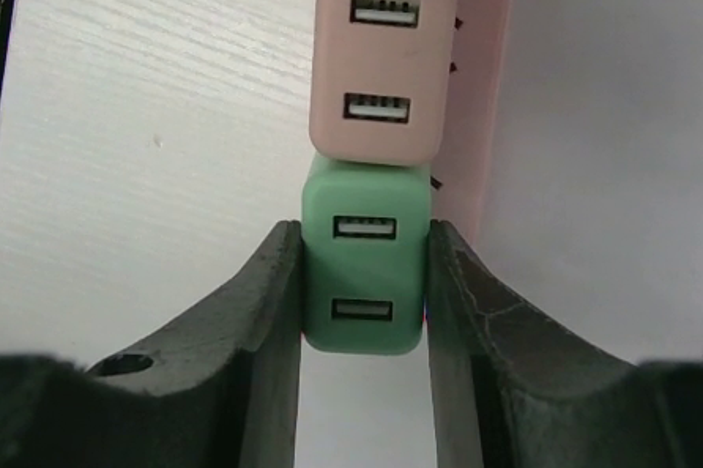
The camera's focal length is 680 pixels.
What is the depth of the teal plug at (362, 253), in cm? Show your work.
Real span ≈ 3.9 cm
Endpoints: (356, 351), (369, 164)
Span in pixels = sqrt((369 - 356)^2 + (351 - 164)^2) = 187 px
Distance from the camera = focal length * real span / span in pixels = 680 * 3.9 / 187 = 14.2 cm
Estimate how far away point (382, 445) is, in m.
0.235
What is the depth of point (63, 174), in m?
0.218
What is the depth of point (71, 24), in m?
0.204
